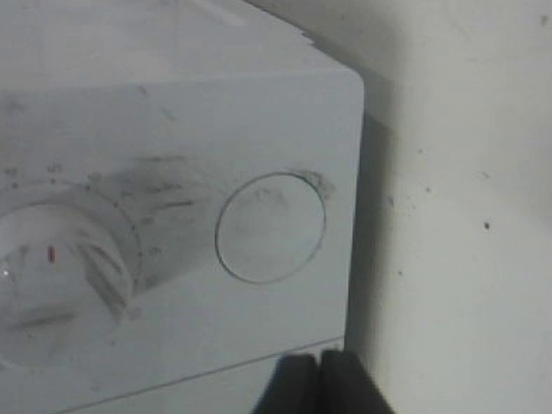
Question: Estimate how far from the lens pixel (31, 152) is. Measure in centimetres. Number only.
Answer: 17.0

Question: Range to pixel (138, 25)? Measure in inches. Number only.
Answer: 9.1

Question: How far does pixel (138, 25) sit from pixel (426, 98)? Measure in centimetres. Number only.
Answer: 9.7

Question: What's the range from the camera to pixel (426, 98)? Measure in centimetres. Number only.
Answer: 20.2

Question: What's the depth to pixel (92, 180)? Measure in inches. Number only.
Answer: 7.0

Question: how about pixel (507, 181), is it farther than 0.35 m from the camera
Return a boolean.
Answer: False

